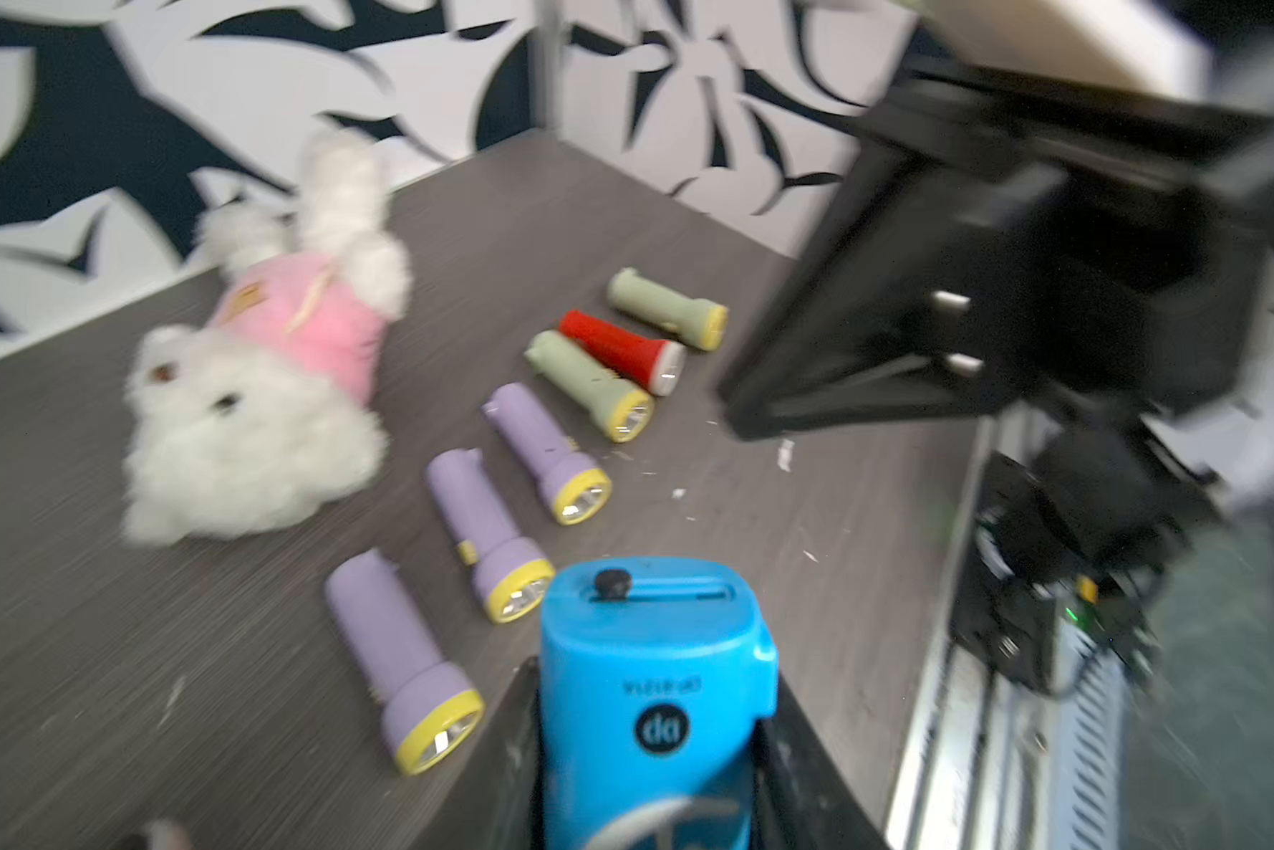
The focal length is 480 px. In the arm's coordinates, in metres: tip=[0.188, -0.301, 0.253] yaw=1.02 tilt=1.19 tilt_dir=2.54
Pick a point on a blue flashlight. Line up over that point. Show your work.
Blue flashlight: at (657, 669)
Spot straight below the gripper: (638, 685)
Offset right in the picture ≈ -0.001 m
Offset up in the picture ≈ -0.006 m (measured in the arm's xy plane; from this camera angle, the point appears above the landing spot)
Picture right, in the arm's axes = (cos(yaw), sin(yaw)) = (cos(1.02), sin(1.02)) = (0.523, 0.852)
Picture up, in the arm's axes = (-sin(yaw), cos(yaw)) = (-0.852, 0.523)
Move = offset right × picture right + offset up × picture up = -0.001 × (0.523, 0.852) + (-0.006) × (-0.852, 0.523) = (0.005, -0.004) m
New position = tip + move = (0.188, -0.301) + (0.005, -0.004) = (0.193, -0.305) m
Distance to move = √(0.005² + (-0.004)²) = 0.006 m
Already lined up (within 0.02 m)? 0.006 < 0.02, so yes
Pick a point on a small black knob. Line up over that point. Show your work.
Small black knob: at (611, 583)
Spot straight below the gripper: (638, 685)
Offset right in the picture ≈ -0.007 m
Offset up in the picture ≈ 0.008 m
Picture right, in the arm's axes = (cos(yaw), sin(yaw)) = (cos(1.02), sin(1.02)) = (0.523, 0.852)
Picture up, in the arm's axes = (-sin(yaw), cos(yaw)) = (-0.852, 0.523)
Move = offset right × picture right + offset up × picture up = -0.007 × (0.523, 0.852) + 0.008 × (-0.852, 0.523) = (-0.010, -0.002) m
New position = tip + move = (0.188, -0.301) + (-0.010, -0.002) = (0.178, -0.303) m
Distance to move = √((-0.010)² + (-0.002)²) = 0.010 m
Already lined up (within 0.02 m)? 0.010 < 0.02, so yes
